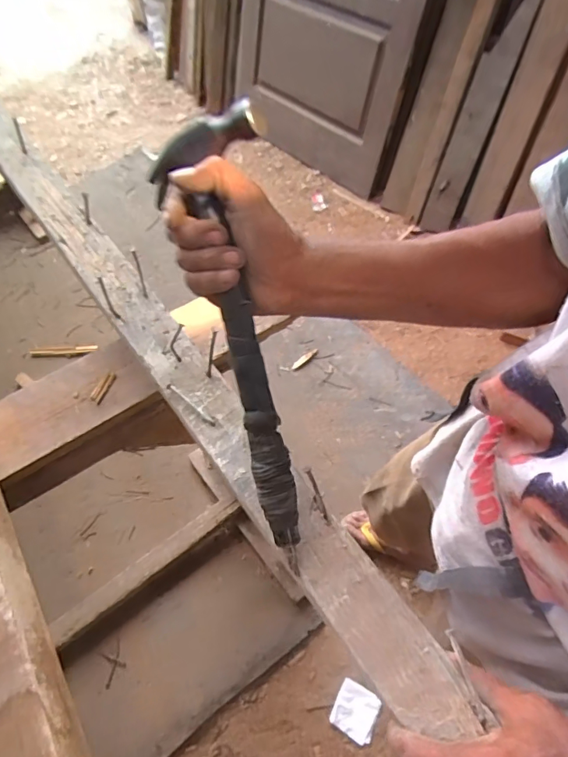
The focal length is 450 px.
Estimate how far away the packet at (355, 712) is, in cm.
102.3
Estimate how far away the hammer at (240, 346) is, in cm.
35.5
